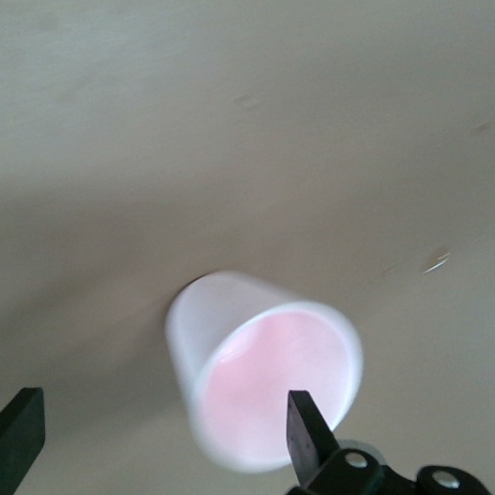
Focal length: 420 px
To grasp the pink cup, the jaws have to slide right.
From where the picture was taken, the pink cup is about 22cm away.
